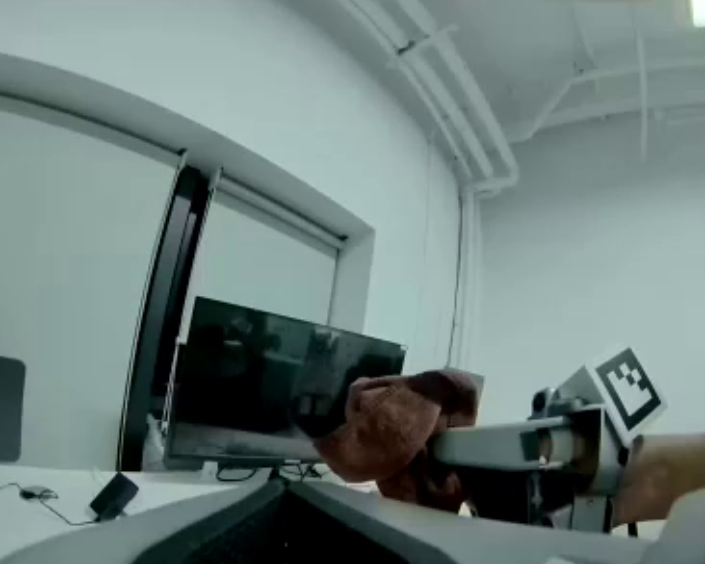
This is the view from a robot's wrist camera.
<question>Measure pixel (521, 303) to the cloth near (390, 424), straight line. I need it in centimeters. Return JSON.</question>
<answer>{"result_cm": 233.7}</answer>
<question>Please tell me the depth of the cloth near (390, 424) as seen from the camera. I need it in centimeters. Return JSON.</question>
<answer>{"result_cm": 18.1}</answer>
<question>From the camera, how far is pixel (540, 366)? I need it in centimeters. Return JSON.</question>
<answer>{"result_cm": 192.7}</answer>
